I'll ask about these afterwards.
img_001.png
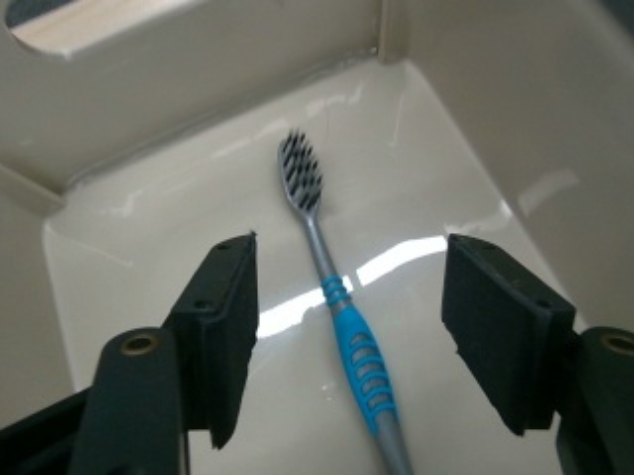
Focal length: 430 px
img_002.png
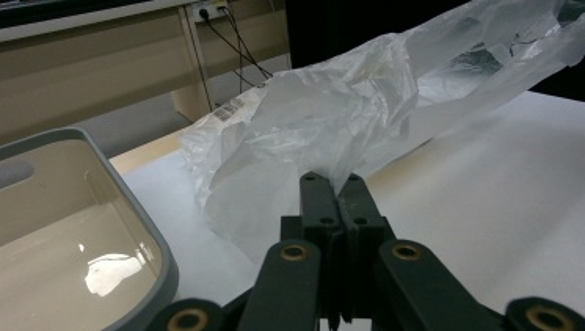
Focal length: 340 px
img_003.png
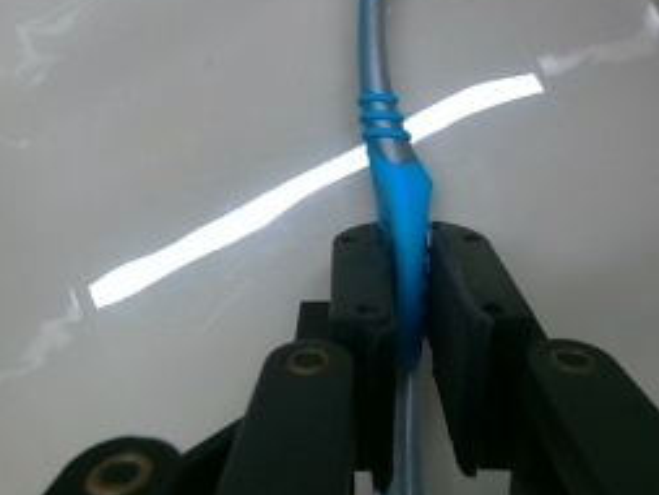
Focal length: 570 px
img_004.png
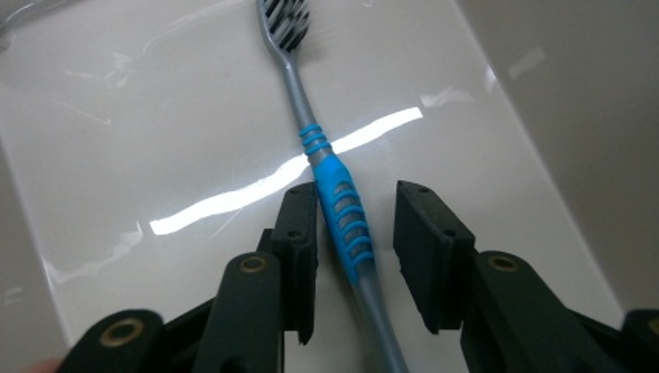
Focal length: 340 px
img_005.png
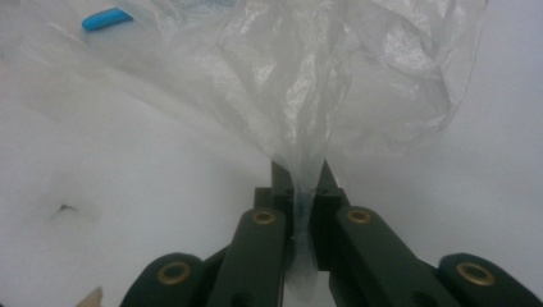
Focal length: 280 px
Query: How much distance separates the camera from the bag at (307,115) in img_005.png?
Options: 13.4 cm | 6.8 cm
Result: 13.4 cm
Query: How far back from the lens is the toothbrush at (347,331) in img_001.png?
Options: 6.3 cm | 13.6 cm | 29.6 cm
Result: 13.6 cm
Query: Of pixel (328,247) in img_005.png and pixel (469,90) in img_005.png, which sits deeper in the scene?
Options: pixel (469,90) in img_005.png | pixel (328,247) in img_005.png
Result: pixel (469,90) in img_005.png
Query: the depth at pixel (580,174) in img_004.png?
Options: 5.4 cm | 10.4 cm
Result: 10.4 cm
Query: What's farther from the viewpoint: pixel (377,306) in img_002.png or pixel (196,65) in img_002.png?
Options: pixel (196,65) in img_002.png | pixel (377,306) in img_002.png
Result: pixel (196,65) in img_002.png
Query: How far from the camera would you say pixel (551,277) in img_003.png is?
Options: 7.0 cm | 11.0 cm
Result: 11.0 cm
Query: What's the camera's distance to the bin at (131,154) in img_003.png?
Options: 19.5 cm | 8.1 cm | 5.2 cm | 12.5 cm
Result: 12.5 cm
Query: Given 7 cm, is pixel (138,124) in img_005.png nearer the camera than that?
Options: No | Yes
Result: No
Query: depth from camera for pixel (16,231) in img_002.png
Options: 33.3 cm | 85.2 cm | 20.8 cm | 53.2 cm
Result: 33.3 cm
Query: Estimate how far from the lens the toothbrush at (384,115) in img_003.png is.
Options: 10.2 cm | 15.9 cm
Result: 10.2 cm
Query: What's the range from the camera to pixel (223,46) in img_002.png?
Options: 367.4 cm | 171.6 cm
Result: 171.6 cm
